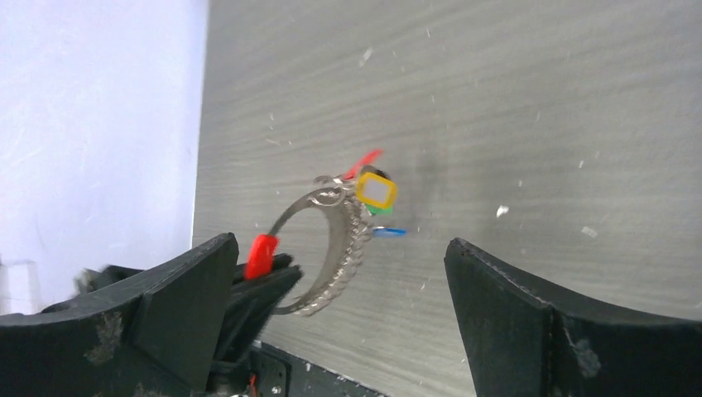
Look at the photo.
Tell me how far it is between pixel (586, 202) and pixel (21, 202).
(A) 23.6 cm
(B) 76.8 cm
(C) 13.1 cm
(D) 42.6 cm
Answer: (B)
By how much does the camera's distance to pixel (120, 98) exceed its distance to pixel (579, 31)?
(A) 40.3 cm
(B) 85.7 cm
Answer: (A)
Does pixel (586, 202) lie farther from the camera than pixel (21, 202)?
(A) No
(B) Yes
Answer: (A)
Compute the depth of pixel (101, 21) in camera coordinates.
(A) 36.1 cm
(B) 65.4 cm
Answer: (B)
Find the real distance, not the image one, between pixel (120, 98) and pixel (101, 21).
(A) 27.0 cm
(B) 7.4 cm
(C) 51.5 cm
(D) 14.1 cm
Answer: (D)
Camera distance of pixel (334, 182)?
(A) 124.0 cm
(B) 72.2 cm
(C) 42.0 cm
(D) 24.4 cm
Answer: (D)
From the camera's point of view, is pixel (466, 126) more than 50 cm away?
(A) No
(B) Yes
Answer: (A)
